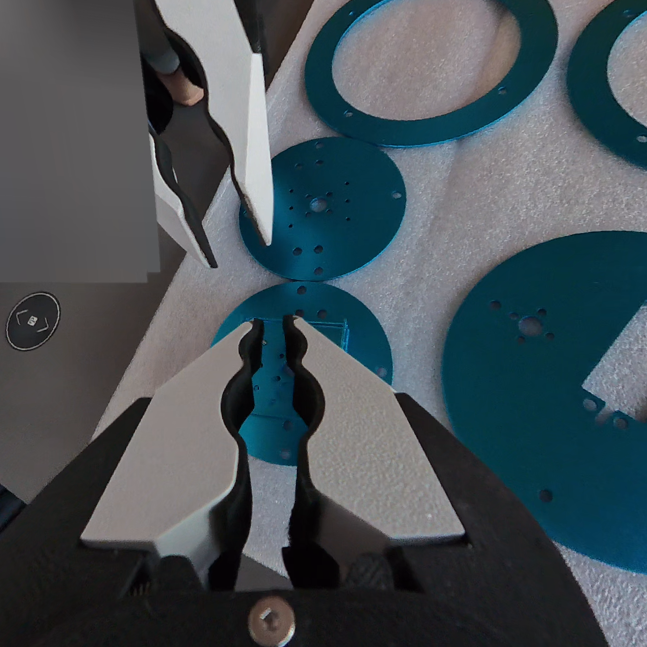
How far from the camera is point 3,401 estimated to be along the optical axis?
0.584 feet

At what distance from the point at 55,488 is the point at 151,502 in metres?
0.019

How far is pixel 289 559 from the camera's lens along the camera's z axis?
0.136 metres

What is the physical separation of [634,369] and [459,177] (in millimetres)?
104

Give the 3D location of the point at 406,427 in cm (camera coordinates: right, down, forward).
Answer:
(1.8, 2.4, 8.7)

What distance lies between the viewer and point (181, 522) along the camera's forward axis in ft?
0.200

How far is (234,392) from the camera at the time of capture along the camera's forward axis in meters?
0.096

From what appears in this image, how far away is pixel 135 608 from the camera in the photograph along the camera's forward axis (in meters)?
0.046

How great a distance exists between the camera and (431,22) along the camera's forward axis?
0.740 feet

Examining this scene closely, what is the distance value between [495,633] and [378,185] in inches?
6.93

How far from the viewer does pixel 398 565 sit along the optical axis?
60mm

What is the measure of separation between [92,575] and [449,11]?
0.929 feet

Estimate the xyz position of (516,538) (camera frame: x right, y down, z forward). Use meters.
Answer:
(0.032, 0.036, 0.065)

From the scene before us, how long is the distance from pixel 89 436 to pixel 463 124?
0.228 metres

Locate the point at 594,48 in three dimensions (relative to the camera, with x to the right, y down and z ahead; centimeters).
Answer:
(12.1, -12.3, 20.3)

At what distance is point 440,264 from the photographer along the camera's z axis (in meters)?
0.175

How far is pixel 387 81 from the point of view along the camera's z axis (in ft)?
0.710
